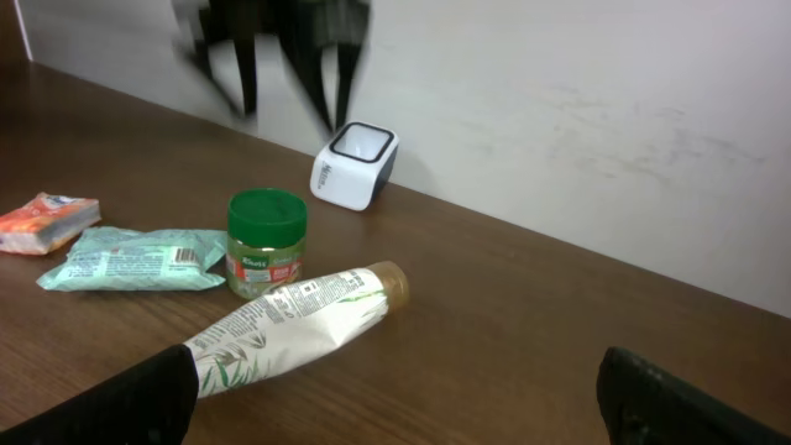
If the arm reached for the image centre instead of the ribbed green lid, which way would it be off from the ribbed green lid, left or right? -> right
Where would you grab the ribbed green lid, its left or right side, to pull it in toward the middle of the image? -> right
